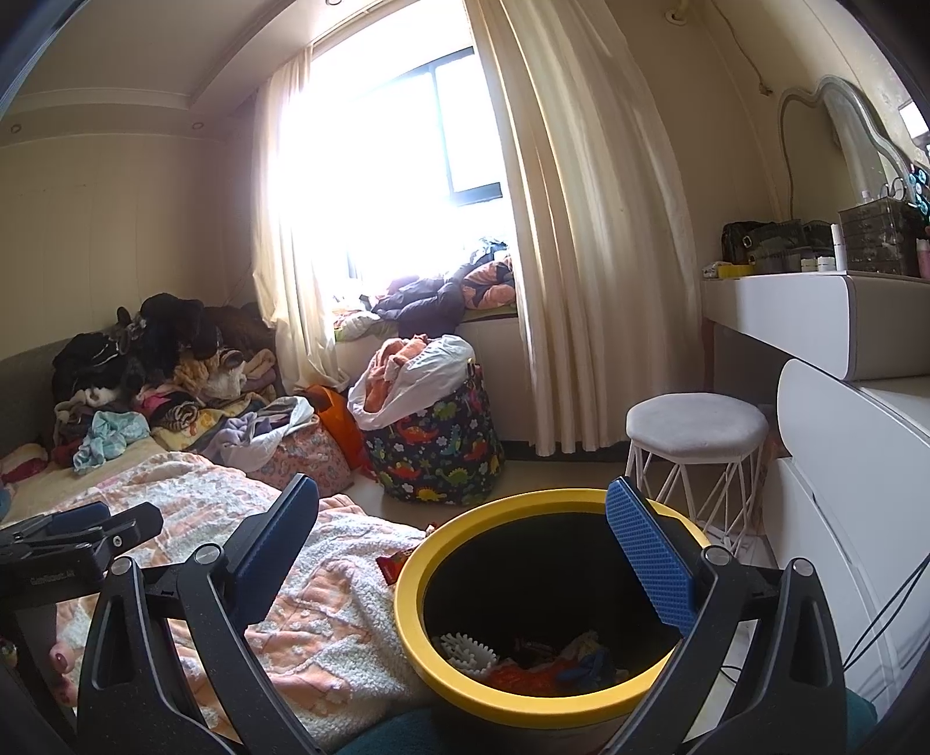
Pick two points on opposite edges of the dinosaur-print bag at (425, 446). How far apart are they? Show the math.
Real size ≈ 48.8 cm
Endpoints: (370, 461), (493, 428)
Size in the image = sqrt((493 - 370)^2 + (461 - 428)^2) = 127 px
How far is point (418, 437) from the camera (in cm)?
118.6
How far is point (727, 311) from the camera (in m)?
0.799
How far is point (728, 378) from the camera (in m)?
1.040
